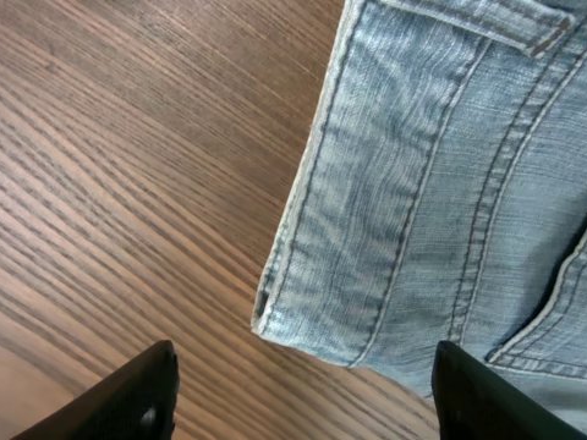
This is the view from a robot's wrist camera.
How far should the hand move laterally to line up with the denim in cm? Roughly is fine.
=> 8 to the right
